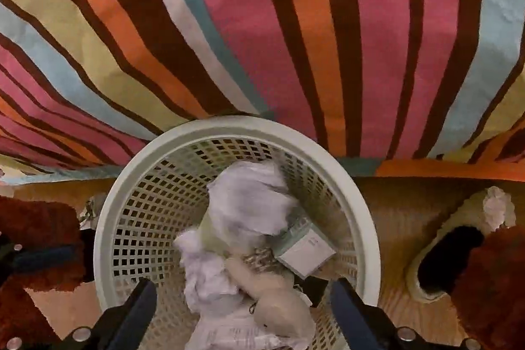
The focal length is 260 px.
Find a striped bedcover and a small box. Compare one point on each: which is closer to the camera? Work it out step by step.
Striped bedcover: pixel (240, 41), depth ≈ 11.1 cm
Small box: pixel (304, 251), depth ≈ 22.5 cm
Depths: 11.1 < 22.5
Answer: striped bedcover
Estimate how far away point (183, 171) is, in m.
0.248
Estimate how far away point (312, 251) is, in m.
0.227
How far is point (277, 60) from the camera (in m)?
0.122
